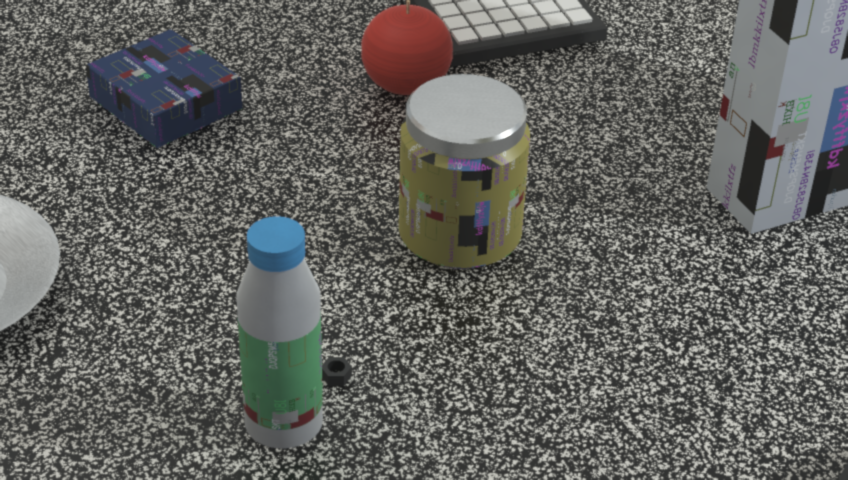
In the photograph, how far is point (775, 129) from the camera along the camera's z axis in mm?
997

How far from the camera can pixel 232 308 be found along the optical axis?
0.980m

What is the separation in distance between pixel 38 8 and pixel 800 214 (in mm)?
612

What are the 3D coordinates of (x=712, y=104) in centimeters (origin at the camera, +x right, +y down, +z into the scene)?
(21.4, -10.0, 116.9)

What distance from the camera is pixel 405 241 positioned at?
1.021 m

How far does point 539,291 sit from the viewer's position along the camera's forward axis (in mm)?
1000

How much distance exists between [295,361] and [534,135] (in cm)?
34.8

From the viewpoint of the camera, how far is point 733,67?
1019mm

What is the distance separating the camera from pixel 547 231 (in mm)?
1047

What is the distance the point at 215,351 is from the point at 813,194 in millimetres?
411

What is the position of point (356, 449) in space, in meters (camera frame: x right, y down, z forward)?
(-0.038, 0.118, 0.891)

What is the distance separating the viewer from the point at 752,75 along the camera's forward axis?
100.1 centimetres

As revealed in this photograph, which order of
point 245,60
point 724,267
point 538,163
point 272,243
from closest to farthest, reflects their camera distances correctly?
point 272,243 → point 724,267 → point 538,163 → point 245,60

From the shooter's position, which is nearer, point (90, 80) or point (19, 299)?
point (19, 299)

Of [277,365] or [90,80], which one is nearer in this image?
[277,365]

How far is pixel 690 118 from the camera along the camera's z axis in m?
1.154

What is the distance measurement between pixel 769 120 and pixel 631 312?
0.492 ft
